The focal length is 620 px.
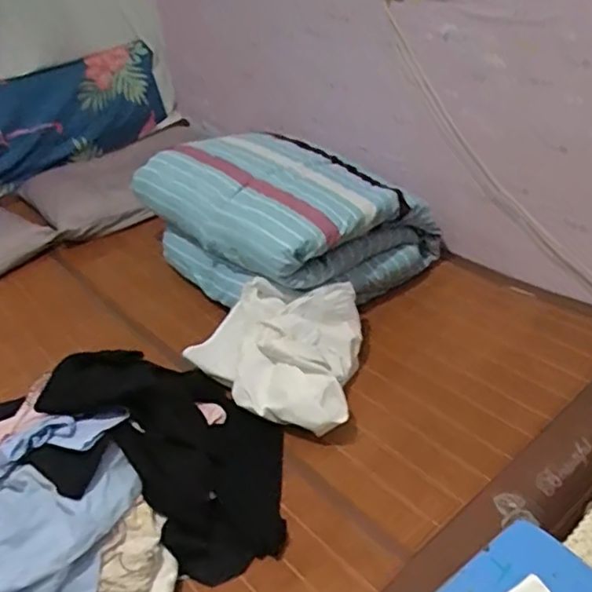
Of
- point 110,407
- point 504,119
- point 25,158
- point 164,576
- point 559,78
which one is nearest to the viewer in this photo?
point 164,576

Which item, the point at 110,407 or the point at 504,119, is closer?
the point at 110,407

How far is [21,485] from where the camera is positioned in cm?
97.6

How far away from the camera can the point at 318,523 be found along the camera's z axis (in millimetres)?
1040

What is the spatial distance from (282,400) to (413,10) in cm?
95.3

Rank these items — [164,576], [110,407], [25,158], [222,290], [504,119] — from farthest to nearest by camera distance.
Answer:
1. [25,158]
2. [222,290]
3. [504,119]
4. [110,407]
5. [164,576]

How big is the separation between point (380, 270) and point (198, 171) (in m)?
0.505

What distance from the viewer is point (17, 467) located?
0.984 m

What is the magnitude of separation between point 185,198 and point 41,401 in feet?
2.123

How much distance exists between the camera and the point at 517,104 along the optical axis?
4.408ft

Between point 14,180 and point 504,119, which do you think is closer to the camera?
point 504,119

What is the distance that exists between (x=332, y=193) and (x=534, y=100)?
0.471 metres

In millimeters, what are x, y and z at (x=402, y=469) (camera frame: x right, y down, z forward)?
(191, 312, 1111)

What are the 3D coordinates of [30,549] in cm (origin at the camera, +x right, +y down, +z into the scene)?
(-39.6, 37.7, 92.2)

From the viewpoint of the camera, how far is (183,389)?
124.3 cm

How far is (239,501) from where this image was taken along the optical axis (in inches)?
40.93

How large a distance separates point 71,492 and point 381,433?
560 mm

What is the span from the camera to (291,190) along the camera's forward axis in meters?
1.477

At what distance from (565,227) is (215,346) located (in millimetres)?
854

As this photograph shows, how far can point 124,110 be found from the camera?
2.290 meters

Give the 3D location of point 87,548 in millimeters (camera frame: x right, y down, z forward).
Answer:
(-302, 366, 898)

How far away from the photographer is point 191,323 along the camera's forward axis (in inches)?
61.64

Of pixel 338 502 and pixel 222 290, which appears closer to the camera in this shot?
pixel 338 502
